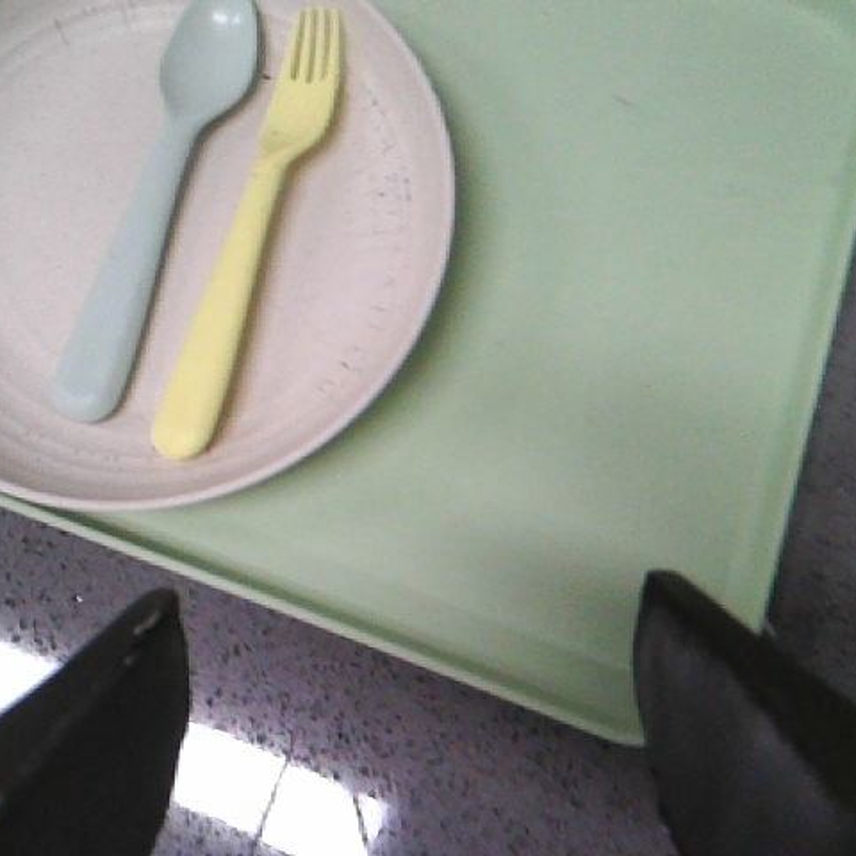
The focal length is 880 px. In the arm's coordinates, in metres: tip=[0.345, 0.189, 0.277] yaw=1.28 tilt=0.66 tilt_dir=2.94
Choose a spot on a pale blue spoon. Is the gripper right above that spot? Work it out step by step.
Pale blue spoon: at (211, 52)
Where the gripper would land: (464, 662)
Offset right in the image ≈ -0.078 m
Offset up in the image ≈ 0.206 m
Image right, in the arm's axes = (cos(yaw), sin(yaw)) = (cos(1.28), sin(1.28)) = (0.287, 0.958)
Image up, in the arm's axes = (-sin(yaw), cos(yaw)) = (-0.958, 0.287)
Move = offset right × image right + offset up × image up = -0.078 × (0.287, 0.958) + 0.206 × (-0.958, 0.287) = (-0.220, -0.016) m
Goal = tip + move = (0.345, 0.189) + (-0.220, -0.016) = (0.125, 0.173) m
Distance to move = √((-0.220)² + (-0.016)²) = 0.221 m
Lined up (within 0.02 m)? 0.221 ≥ 0.02, so no
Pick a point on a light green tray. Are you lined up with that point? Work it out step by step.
Light green tray: at (592, 423)
Where the gripper would land: (464, 662)
Offset right in the image ≈ 0.045 m
Offset up in the image ≈ 0.074 m
Image right, in the arm's axes = (cos(yaw), sin(yaw)) = (cos(1.28), sin(1.28)) = (0.287, 0.958)
Image up, in the arm's axes = (-sin(yaw), cos(yaw)) = (-0.958, 0.287)
Move = offset right × image right + offset up × image up = 0.045 × (0.287, 0.958) + 0.074 × (-0.958, 0.287) = (-0.058, 0.064) m
Goal = tip + move = (0.345, 0.189) + (-0.058, 0.064) = (0.287, 0.253) m
Distance to move = √((-0.058)² + 0.064²) = 0.086 m
Lined up (within 0.02 m)? 0.086 ≥ 0.02, so no
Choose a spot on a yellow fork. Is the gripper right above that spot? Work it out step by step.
Yellow fork: at (302, 102)
Where the gripper would land: (464, 662)
Offset right in the image ≈ -0.048 m
Offset up in the image ≈ 0.188 m
Image right, in the arm's axes = (cos(yaw), sin(yaw)) = (cos(1.28), sin(1.28)) = (0.287, 0.958)
Image up, in the arm's axes = (-sin(yaw), cos(yaw)) = (-0.958, 0.287)
Move = offset right × image right + offset up × image up = -0.048 × (0.287, 0.958) + 0.188 × (-0.958, 0.287) = (-0.194, 0.008) m
Goal = tip + move = (0.345, 0.189) + (-0.194, 0.008) = (0.151, 0.197) m
Distance to move = √((-0.194)² + 0.008²) = 0.194 m
Lined up (within 0.02 m)? 0.194 ≥ 0.02, so no
